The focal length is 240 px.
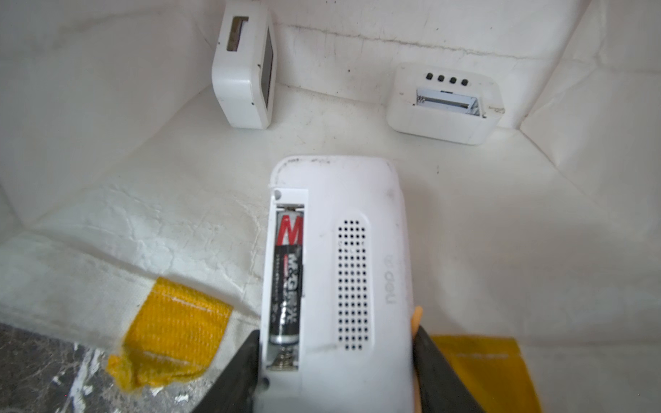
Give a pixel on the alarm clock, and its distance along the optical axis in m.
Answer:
(337, 272), 0.083 m

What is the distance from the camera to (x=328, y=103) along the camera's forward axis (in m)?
0.222

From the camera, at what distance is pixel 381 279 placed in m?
0.083

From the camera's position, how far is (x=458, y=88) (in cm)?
18.8

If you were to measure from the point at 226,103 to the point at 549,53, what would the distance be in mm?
242

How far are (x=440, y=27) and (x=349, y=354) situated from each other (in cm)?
22.1

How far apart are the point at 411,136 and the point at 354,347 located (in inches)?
6.92

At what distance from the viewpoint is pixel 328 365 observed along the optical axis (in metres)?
0.075

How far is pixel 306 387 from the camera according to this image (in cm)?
7.3

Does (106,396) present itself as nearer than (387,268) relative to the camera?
No

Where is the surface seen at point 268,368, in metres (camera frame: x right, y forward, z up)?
(-0.019, 0.075, -0.047)

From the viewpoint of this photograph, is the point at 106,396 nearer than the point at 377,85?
Yes

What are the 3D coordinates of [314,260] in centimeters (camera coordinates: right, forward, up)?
(-0.5, 8.3, -1.7)

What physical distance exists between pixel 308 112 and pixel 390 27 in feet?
0.297

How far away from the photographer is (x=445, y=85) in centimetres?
18.8

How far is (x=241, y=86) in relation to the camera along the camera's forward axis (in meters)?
0.160

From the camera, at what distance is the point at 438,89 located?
0.186 metres
